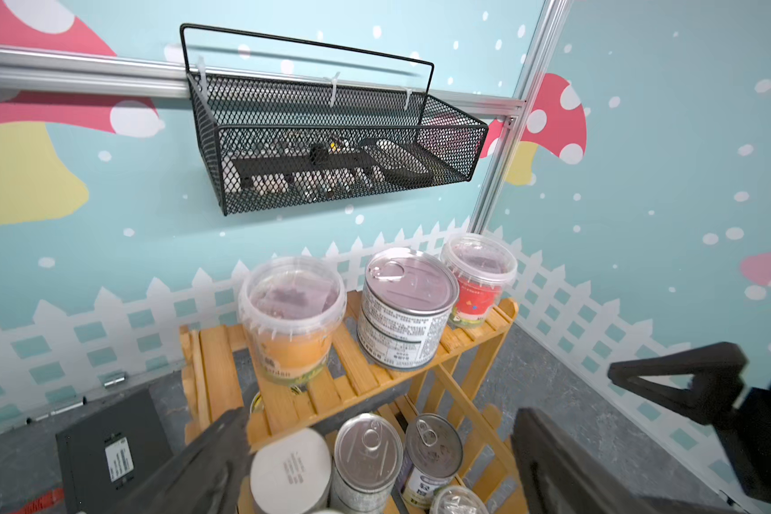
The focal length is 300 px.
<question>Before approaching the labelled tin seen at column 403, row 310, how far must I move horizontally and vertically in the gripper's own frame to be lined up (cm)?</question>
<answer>Right by 1.8 cm, down by 3.5 cm.</answer>
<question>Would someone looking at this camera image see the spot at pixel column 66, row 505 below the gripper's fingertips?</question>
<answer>Yes.</answer>
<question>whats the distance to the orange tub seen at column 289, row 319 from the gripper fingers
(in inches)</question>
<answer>4.3 in.</answer>
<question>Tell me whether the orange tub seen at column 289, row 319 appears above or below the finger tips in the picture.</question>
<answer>Above.</answer>
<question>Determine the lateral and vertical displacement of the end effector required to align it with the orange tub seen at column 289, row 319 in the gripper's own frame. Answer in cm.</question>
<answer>Left by 5.5 cm, down by 2.9 cm.</answer>
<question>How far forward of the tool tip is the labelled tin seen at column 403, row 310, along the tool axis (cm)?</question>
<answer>10.8 cm.</answer>
